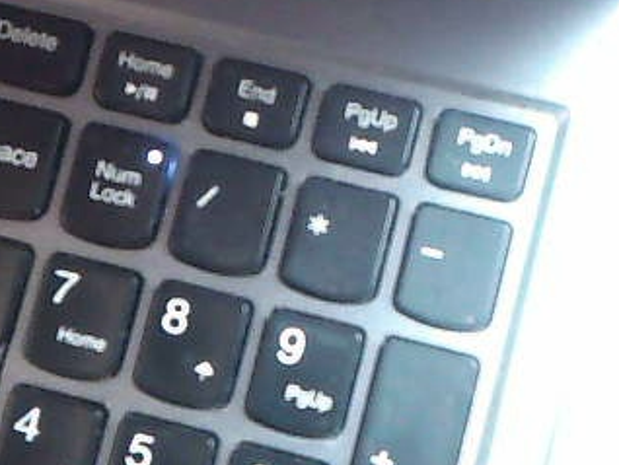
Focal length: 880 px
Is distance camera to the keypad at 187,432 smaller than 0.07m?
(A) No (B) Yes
A
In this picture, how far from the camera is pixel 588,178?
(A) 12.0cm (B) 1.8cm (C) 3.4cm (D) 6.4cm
A
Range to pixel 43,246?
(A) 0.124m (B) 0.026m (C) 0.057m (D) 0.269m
A
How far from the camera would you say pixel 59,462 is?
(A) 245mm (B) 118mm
B
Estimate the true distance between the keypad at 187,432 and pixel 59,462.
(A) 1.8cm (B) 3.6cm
A
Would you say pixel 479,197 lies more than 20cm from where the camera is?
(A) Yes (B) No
B
